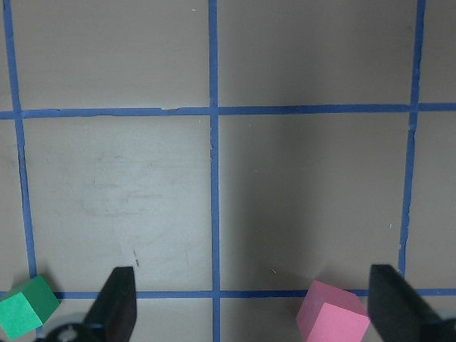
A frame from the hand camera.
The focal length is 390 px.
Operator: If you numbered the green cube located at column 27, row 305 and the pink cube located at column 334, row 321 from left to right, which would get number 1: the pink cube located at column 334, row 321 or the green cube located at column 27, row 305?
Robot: The green cube.
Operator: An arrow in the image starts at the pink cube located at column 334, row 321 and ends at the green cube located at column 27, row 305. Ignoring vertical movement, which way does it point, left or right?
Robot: Left.
